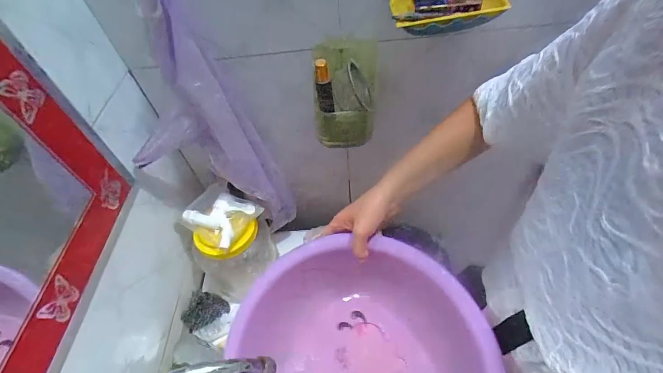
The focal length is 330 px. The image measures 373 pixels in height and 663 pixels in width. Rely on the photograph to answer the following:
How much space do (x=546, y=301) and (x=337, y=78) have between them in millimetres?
346

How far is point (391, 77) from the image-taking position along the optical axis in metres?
0.50

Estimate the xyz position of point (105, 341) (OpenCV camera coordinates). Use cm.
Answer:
(-27.4, 18.8, 40.0)

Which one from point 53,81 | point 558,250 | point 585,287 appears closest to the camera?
point 585,287

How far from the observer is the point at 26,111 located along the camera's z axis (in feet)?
1.03

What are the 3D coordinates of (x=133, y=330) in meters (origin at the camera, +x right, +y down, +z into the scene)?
(-0.273, 0.199, 0.454)

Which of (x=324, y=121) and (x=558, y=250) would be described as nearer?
(x=558, y=250)

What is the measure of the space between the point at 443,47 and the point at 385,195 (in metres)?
0.23

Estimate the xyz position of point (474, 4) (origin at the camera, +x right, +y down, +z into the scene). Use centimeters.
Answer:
(16.0, -20.3, 36.8)

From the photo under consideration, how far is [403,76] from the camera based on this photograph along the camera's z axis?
50.4 cm

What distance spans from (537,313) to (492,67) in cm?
37.9

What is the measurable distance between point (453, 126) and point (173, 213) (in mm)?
476

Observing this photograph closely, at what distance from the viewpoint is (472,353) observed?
0.42m

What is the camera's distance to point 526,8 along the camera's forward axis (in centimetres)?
44.4

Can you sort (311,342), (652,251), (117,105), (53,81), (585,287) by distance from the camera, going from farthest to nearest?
(311,342)
(117,105)
(53,81)
(585,287)
(652,251)

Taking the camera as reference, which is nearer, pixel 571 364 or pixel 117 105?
pixel 571 364

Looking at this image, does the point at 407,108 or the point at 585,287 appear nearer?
the point at 585,287

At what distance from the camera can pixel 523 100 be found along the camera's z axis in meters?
0.32

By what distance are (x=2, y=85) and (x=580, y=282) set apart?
51.7 centimetres

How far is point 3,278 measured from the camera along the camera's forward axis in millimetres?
504

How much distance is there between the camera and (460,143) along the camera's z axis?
1.357 ft

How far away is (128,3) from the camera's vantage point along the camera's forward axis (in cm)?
40.8

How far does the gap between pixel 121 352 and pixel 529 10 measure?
0.71 metres
